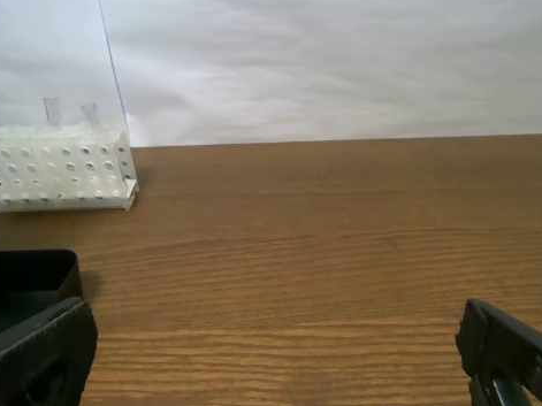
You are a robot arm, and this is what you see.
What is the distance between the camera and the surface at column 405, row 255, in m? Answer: From where the picture was taken, the surface at column 405, row 255 is about 0.375 meters away.
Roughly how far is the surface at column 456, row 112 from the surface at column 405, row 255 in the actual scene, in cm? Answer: The surface at column 456, row 112 and the surface at column 405, row 255 are 35.7 centimeters apart.
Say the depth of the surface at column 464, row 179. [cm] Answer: The surface at column 464, row 179 appears at a camera distance of 50.4 centimeters.
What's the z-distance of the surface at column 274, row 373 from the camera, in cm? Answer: Relative to the camera, the surface at column 274, row 373 sits at a depth of 26.8 centimeters.
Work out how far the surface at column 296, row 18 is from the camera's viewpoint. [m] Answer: From where the picture was taken, the surface at column 296, row 18 is about 0.534 meters away.
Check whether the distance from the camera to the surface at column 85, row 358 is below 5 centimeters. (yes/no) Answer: No.
